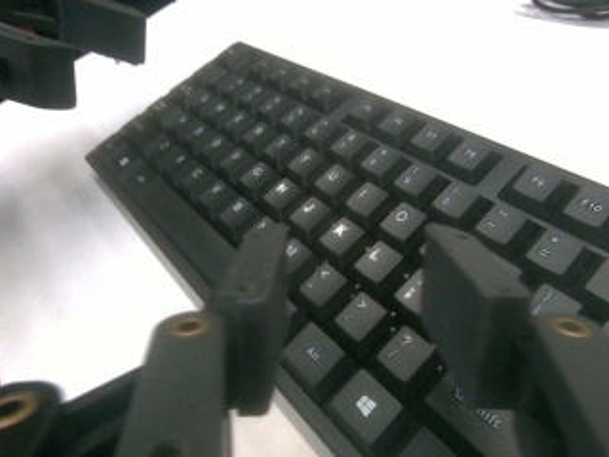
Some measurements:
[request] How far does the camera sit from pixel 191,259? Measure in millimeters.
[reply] About 180 millimetres.
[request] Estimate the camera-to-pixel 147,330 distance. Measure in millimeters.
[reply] 184 millimetres or so.
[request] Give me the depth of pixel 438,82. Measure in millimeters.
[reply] Depth: 230 millimetres.
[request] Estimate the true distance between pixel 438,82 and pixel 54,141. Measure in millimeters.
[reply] About 271 millimetres, straight-line.
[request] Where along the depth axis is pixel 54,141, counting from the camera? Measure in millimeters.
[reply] About 308 millimetres from the camera.
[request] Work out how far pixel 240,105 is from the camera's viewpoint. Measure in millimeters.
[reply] Somewhere near 237 millimetres.
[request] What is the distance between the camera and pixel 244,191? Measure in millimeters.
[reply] It's roughly 194 millimetres from the lens.
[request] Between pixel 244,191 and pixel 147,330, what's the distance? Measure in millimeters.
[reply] About 75 millimetres, straight-line.
